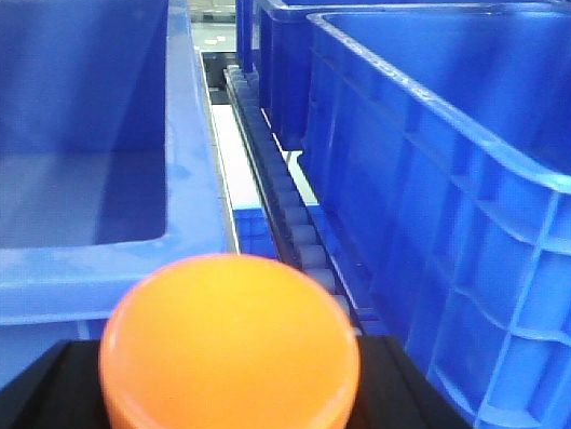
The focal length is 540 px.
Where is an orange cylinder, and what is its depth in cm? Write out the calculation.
Pixel: (231, 352)
Endpoints: (102, 379), (357, 379)
Size in pixels = 357 - 102 = 255 px
Real size ≈ 4.1 cm
Depth = focal length · real size / size in pixels = 540 · 4.1 / 255 = 8.7 cm
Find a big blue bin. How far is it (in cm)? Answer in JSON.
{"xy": [51, 176], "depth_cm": 54.2}
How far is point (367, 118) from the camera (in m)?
0.38
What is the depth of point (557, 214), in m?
0.21
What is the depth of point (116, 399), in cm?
8.4
